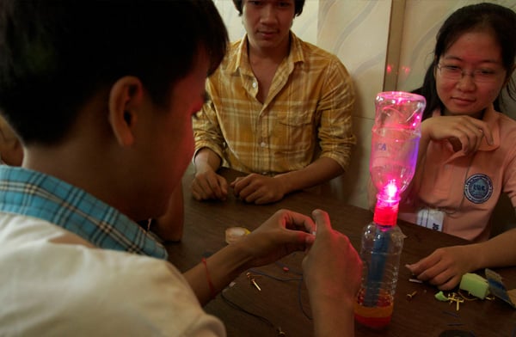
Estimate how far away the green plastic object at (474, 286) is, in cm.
97.9
